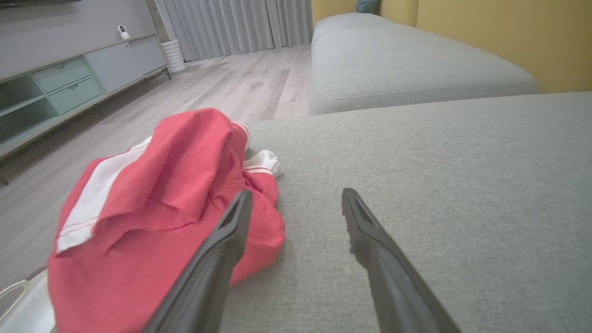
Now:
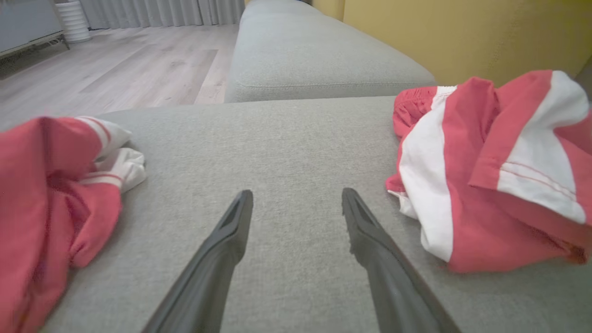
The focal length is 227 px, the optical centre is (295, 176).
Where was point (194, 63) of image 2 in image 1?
[271, 83]
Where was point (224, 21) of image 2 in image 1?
[293, 42]
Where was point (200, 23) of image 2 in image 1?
[272, 46]
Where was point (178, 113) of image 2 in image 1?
[288, 124]
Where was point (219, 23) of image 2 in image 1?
[289, 44]
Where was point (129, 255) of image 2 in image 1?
[287, 224]
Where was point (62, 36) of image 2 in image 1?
[166, 69]
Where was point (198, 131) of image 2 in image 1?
[311, 137]
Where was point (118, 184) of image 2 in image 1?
[271, 174]
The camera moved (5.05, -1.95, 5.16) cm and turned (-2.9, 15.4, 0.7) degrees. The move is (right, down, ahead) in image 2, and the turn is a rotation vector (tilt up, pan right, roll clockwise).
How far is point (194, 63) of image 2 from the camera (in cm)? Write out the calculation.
In image 1: (271, 83)
Lens distortion: small
Corrected for the turn = (271, 83) rotated by (2.9, -15.4, -0.7) degrees = (203, 63)
Parallax in x = 203 - 194 = 9 px, too small to triangulate
Estimated depth ≈ 170.3 cm
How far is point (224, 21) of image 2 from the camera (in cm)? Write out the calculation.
In image 1: (293, 42)
Lens distortion: small
Corrected for the turn = (293, 42) rotated by (2.9, -15.4, -0.7) degrees = (227, 20)
Parallax in x = 227 - 224 = 3 px, too small to triangulate
Estimated depth ≈ 304.0 cm
